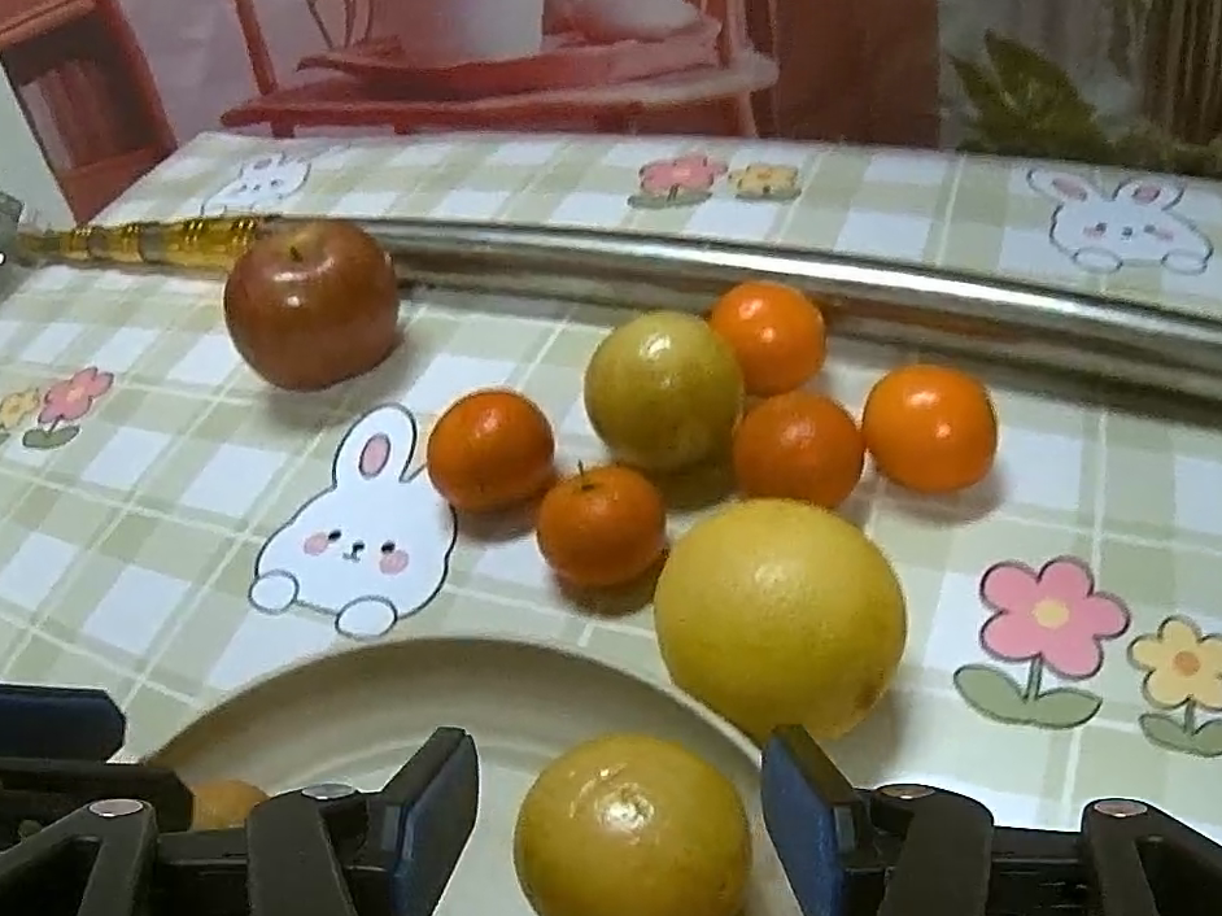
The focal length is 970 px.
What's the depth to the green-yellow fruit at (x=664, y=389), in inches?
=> about 12.1 inches
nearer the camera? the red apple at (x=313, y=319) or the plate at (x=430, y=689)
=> the plate
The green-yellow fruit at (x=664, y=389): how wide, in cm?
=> about 5.2 centimeters
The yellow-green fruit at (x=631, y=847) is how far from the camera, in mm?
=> about 163 millimeters
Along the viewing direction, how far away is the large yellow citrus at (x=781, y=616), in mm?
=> about 225 millimeters
